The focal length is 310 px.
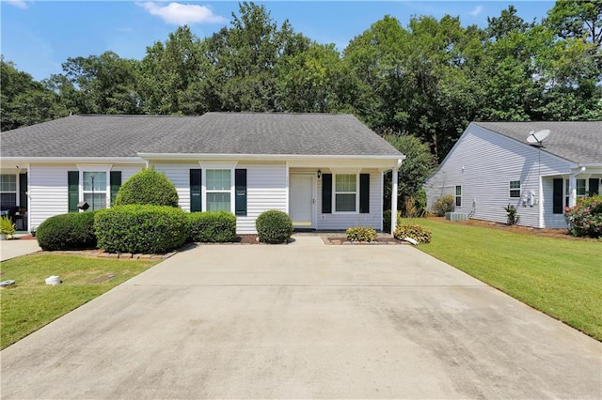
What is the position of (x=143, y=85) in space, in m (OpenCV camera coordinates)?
(-13.76, -9.98, 27.39)

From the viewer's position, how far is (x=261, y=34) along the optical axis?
103 ft

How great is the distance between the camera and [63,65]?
1109 inches

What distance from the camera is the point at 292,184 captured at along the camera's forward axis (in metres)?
12.8

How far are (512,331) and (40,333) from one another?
5594mm

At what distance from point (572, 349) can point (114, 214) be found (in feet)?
29.3

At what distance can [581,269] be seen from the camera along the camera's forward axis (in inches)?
271

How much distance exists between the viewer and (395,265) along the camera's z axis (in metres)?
7.15

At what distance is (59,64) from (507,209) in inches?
1443

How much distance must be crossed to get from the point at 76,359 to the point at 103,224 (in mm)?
5503

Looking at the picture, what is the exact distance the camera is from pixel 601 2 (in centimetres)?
2814

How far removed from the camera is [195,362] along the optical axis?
120 inches

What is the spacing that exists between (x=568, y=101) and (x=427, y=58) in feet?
36.9

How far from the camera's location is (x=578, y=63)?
81.9 feet

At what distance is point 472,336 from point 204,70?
101 feet

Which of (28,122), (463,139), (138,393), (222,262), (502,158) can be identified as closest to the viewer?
(138,393)

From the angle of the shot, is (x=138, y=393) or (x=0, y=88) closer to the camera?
(x=138, y=393)

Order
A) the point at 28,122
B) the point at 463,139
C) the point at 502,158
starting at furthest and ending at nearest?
the point at 28,122 > the point at 463,139 > the point at 502,158

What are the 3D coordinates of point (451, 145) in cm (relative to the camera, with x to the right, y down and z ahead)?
(1461, -536, 3053)

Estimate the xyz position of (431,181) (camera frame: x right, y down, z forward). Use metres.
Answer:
(9.83, -1.38, 23.66)

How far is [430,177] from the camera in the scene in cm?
2338

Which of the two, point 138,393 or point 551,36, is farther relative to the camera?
point 551,36

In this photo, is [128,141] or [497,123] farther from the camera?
[497,123]
